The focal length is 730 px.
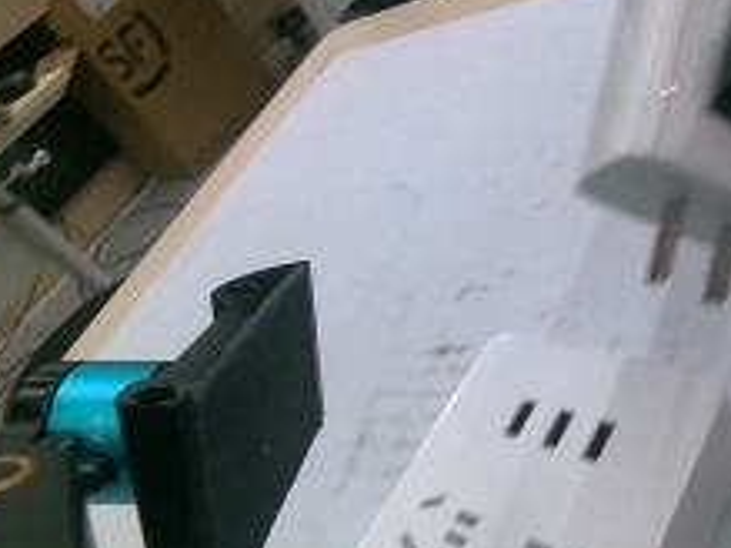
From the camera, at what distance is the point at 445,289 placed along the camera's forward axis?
1.076 feet

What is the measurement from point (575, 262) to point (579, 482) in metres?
0.125

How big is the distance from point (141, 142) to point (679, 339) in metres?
2.504

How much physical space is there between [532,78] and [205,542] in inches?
15.32

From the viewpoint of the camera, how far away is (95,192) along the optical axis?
2.620m

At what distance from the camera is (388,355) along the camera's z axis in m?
0.318

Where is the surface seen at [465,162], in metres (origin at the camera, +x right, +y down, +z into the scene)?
(0.056, -0.061, 0.396)

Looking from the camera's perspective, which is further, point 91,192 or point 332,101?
point 91,192

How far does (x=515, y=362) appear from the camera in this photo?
0.231 meters

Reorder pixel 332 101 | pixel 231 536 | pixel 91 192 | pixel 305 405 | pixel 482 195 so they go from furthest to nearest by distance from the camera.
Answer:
pixel 91 192, pixel 332 101, pixel 482 195, pixel 305 405, pixel 231 536

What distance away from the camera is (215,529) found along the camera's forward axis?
78 mm

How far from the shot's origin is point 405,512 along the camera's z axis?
0.706 feet

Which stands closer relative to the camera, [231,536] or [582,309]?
[231,536]

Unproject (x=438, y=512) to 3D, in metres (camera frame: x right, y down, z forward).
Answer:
(0.022, 0.069, 0.208)

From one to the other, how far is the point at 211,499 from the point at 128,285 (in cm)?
47.9

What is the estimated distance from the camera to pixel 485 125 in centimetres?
41.3

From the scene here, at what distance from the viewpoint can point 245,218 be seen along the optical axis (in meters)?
0.496

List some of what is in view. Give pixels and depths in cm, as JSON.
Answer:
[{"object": "charger", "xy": [719, 101], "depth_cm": 16.3}]
